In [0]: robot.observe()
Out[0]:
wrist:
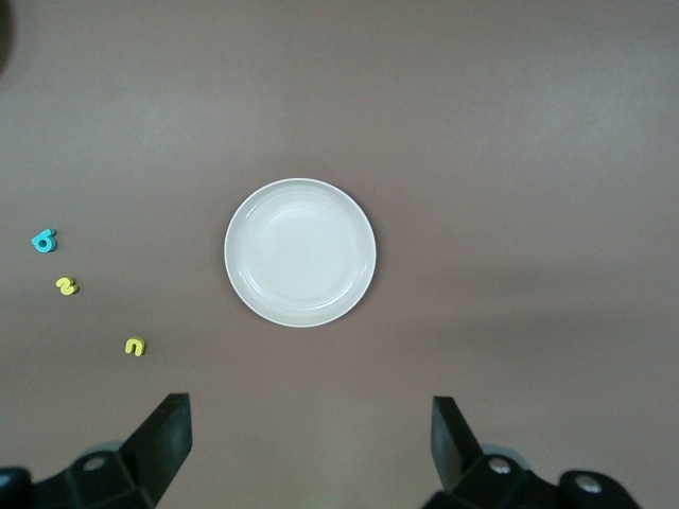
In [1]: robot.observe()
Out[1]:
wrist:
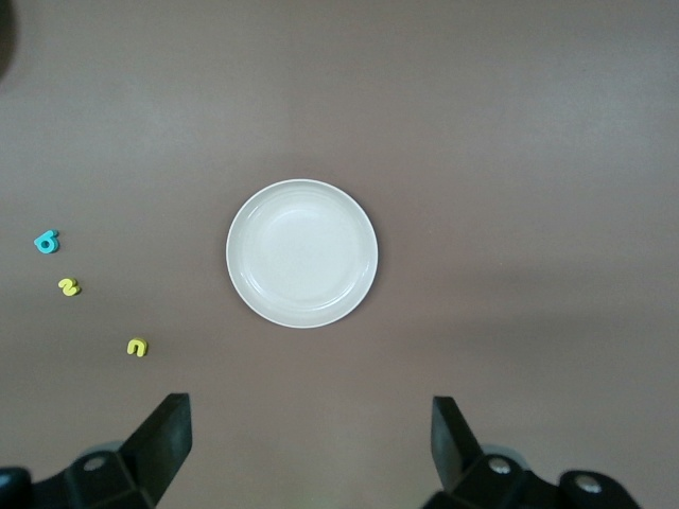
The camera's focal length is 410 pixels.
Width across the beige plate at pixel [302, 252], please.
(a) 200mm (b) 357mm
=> a
